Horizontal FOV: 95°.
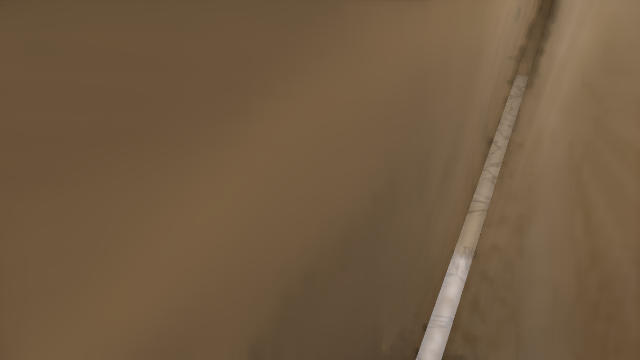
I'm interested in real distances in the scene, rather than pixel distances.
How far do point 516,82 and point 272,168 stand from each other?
3319mm

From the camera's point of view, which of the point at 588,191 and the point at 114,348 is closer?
the point at 114,348

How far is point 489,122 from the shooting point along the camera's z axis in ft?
3.173

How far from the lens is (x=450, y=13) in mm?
178

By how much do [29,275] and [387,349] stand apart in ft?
1.366

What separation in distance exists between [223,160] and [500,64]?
2.514ft

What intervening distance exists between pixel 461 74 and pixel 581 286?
7.68 inches

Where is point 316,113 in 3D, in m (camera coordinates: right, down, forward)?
(-0.001, -0.019, 0.085)

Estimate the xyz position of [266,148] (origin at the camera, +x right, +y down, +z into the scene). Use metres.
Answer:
(-0.013, -0.008, 0.071)

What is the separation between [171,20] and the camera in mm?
45

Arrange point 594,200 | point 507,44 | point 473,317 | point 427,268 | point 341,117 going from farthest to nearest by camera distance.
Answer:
point 507,44 → point 473,317 → point 427,268 → point 594,200 → point 341,117

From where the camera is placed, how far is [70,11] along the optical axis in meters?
0.035

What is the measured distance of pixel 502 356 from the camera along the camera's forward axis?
25.3 cm

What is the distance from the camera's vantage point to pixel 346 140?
0.107 metres

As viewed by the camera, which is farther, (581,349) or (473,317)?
(473,317)

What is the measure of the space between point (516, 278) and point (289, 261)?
30.5cm

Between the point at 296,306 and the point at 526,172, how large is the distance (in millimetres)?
548

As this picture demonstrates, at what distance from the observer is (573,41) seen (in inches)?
18.40

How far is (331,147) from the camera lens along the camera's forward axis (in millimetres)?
99

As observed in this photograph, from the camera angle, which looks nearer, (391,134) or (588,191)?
(391,134)

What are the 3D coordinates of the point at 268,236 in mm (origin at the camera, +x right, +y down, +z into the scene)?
(-14, 16, 82)

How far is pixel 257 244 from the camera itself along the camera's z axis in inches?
3.11

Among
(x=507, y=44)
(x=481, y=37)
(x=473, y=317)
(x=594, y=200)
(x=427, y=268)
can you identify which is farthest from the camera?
(x=507, y=44)
